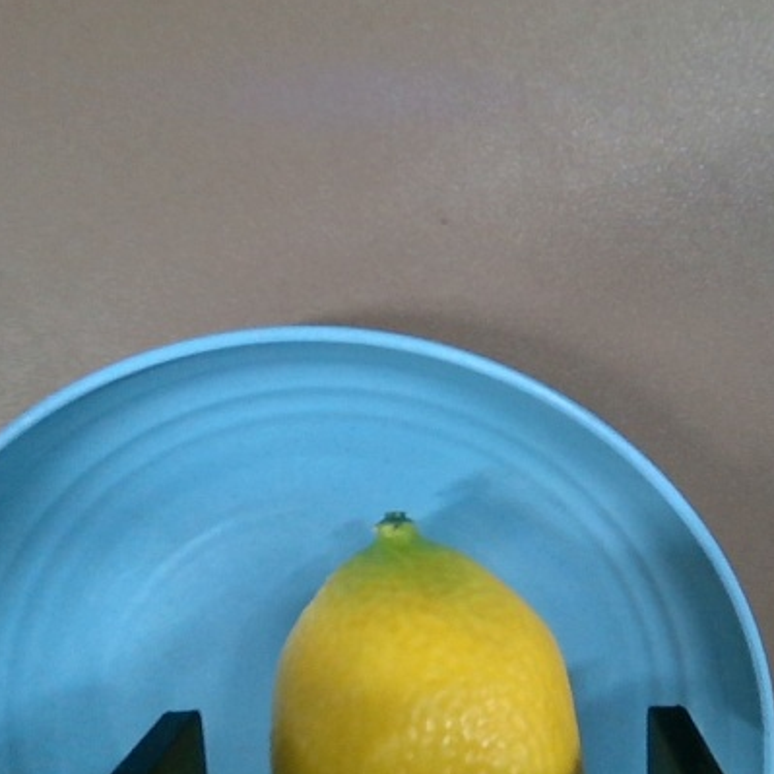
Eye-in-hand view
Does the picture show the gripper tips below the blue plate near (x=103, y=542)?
yes
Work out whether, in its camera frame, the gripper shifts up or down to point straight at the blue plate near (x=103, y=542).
up
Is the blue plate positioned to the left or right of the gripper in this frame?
left
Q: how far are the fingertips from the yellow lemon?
4.7 cm
